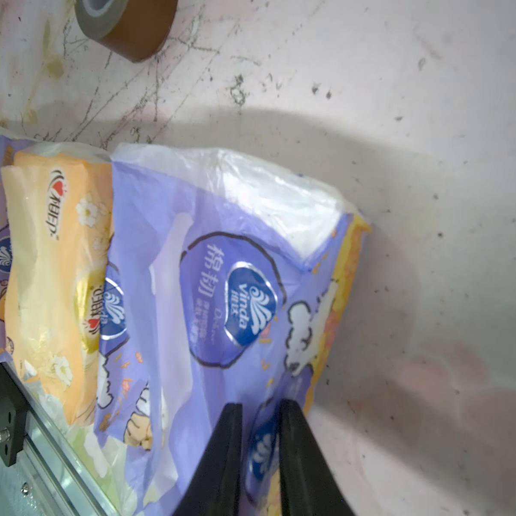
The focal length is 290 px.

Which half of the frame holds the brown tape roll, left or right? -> left
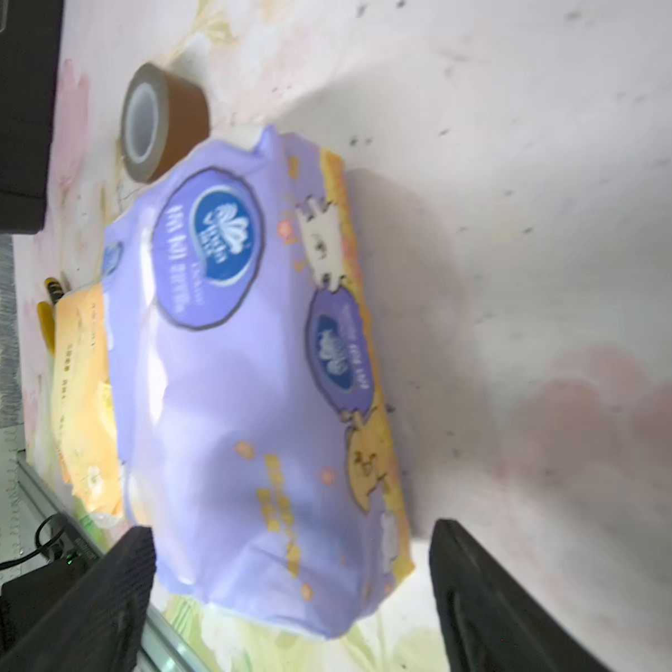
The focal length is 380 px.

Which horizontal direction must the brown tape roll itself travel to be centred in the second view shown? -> right
